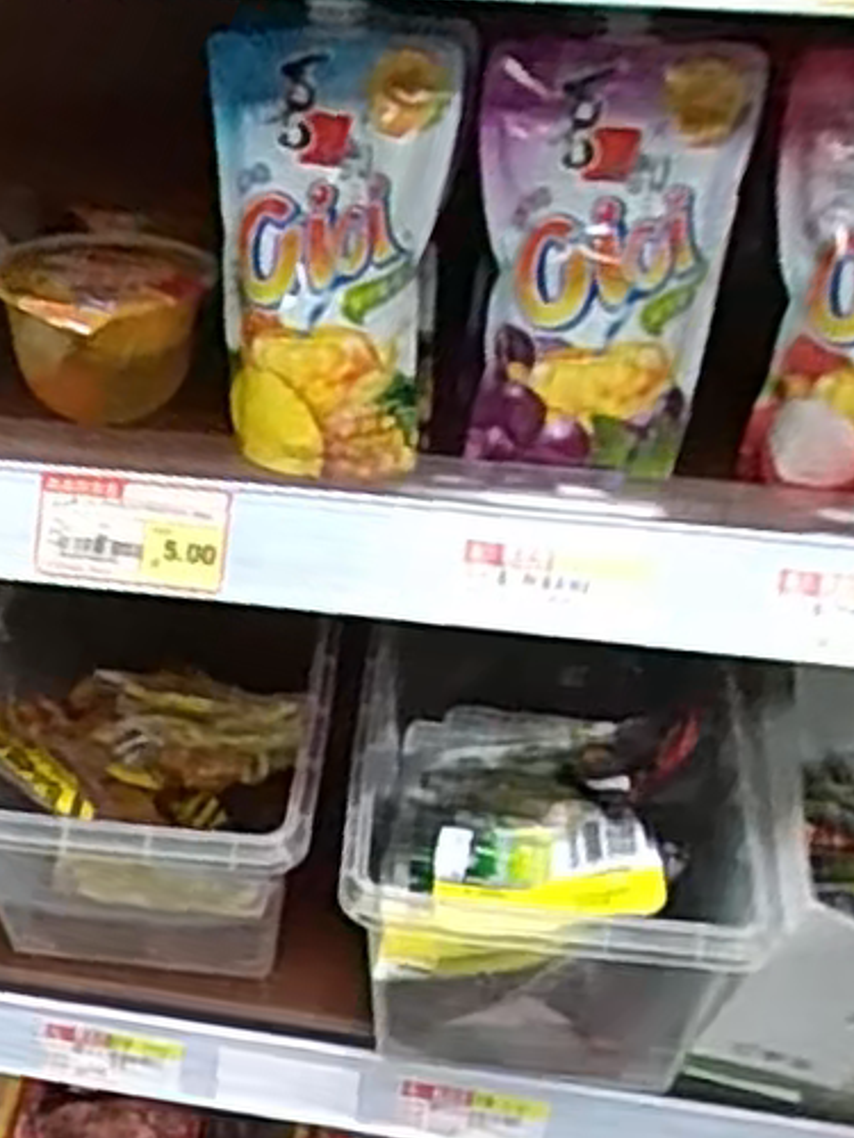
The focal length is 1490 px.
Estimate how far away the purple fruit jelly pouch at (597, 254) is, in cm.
52.1
